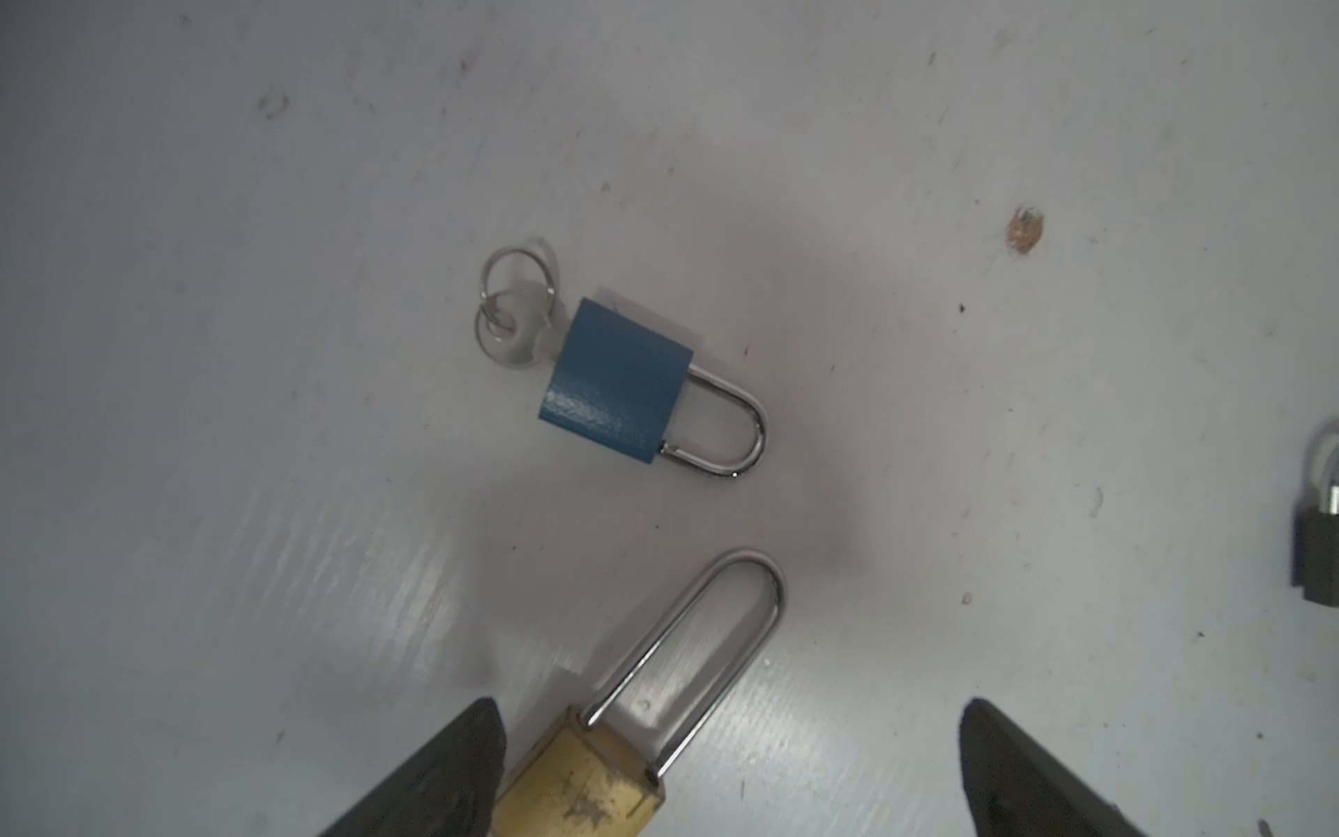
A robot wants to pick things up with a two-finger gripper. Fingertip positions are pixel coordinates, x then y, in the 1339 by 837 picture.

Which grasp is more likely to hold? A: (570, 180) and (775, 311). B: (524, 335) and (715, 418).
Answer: B

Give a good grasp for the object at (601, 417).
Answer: [[510, 331], [725, 435]]

